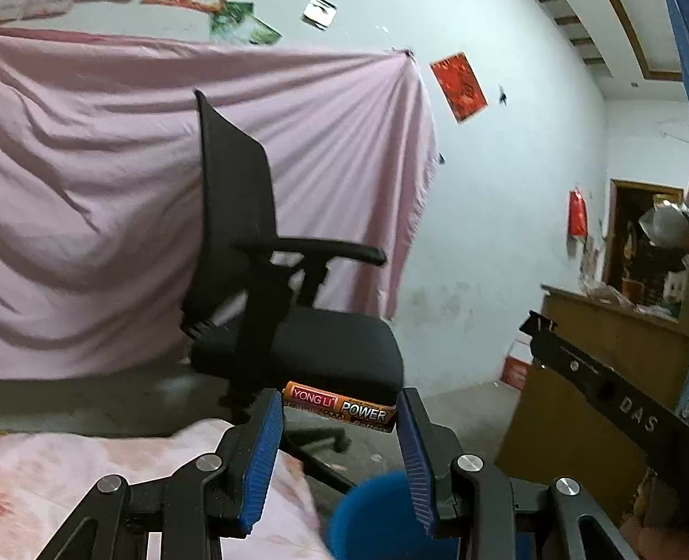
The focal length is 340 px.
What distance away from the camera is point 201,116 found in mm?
546

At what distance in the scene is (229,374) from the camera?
53.0cm

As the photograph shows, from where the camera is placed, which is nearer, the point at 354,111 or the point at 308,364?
the point at 308,364

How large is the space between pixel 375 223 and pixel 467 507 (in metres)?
1.202

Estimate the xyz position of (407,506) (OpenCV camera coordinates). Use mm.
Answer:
(85, 291, 369)

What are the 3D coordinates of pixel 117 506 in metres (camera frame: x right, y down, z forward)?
(-0.052, 0.051, 0.053)

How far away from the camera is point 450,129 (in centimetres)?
145.5

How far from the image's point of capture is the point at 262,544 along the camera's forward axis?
178 mm

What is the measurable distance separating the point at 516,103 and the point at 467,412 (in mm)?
1848

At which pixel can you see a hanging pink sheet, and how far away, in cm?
[56,185], 64.4 cm

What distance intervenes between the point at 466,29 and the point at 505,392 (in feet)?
7.171

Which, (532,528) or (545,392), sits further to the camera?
(545,392)

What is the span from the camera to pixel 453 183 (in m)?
1.514

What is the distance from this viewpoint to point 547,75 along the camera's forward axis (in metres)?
1.960

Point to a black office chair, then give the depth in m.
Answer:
(279,290), 0.503 m

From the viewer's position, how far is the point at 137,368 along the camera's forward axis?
0.851 metres

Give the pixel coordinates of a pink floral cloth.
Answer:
(0, 519)

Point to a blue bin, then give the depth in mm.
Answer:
(378, 512), 344 mm

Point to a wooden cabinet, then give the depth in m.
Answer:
(562, 427), 0.614 m

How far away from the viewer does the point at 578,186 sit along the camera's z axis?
2.409 m

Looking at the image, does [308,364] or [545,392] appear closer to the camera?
[308,364]

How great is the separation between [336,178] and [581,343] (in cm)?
90.5
